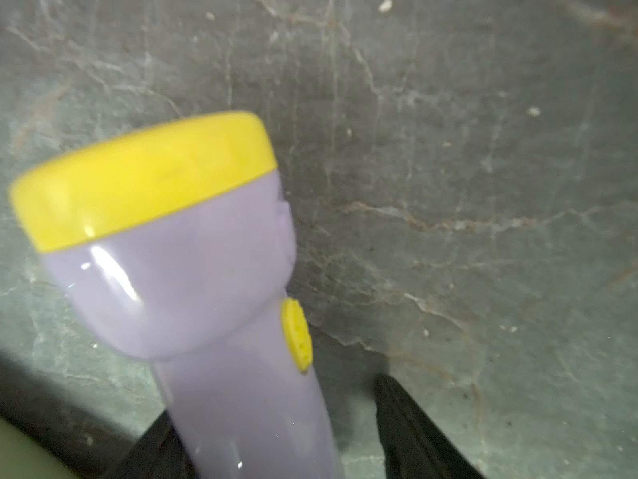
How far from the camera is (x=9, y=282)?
8.0 centimetres

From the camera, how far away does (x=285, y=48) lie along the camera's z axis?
0.069 meters

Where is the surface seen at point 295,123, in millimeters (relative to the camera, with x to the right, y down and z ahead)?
(-7, -30, 74)

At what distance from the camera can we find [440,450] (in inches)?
2.60

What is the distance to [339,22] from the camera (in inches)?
2.67

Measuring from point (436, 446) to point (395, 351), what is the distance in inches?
1.17

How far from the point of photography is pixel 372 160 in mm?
77

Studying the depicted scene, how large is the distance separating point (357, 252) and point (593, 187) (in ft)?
0.222

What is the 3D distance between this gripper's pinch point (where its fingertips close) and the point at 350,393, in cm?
2.1

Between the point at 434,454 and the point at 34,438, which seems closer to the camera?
the point at 434,454

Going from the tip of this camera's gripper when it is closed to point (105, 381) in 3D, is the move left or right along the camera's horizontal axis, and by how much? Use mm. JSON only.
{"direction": "left", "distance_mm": 71}

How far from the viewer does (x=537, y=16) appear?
7.1cm

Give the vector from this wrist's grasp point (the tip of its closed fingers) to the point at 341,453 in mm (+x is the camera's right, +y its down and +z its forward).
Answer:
(18, 28, 12)

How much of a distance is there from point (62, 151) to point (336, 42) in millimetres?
83

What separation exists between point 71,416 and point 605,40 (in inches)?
7.97

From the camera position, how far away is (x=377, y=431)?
0.336ft

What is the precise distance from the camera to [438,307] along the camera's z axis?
9.1 centimetres

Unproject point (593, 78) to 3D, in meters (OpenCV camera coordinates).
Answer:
(0.069, -0.038, 0.076)

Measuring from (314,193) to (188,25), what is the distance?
52mm

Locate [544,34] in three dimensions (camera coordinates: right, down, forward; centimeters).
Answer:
(5.5, -4.7, 7.2)

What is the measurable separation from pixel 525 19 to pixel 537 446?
0.433ft

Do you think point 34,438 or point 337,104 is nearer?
point 337,104

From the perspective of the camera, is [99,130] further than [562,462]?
No

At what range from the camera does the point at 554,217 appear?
3.36 inches

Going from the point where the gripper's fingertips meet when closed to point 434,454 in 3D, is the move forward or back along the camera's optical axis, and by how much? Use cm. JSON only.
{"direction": "back", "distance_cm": 3.0}
